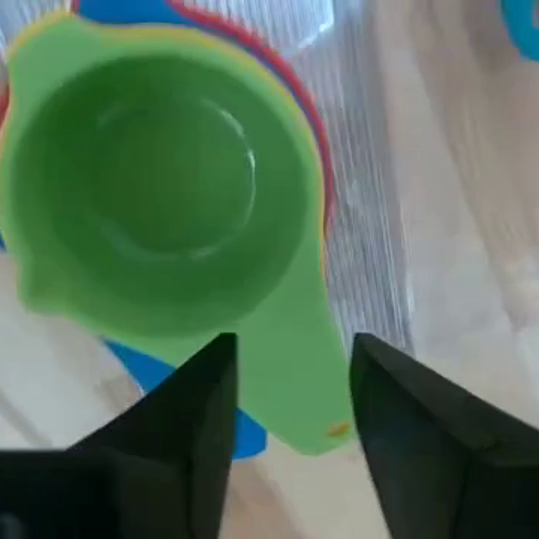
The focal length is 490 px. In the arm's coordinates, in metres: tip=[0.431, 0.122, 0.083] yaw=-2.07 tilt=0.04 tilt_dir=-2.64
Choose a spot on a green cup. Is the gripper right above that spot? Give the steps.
Green cup: pixel (159, 186)
Where the gripper would land: (271, 235)
Gap right in the picture ~ -0.039 m
Gap up in the picture ~ 0.024 m
Picture right, in the arm's axes = (cos(yaw), sin(yaw)) = (cos(-2.07), sin(-2.07)) = (-0.479, -0.878)
Picture up, in the arm's axes = (-sin(yaw), cos(yaw)) = (0.878, -0.479)
Move = gap right * picture right + gap up * picture up = -0.039 * (-0.479, -0.878) + 0.024 * (0.878, -0.479) = (0.040, 0.023) m
Goal = tip + move = (0.431, 0.122) + (0.040, 0.023) = (0.471, 0.145) m
Distance to move = sqrt(0.040**2 + 0.023**2) = 0.046 m
Lined up (within 0.02 m)? 0.046 >= 0.02, so no
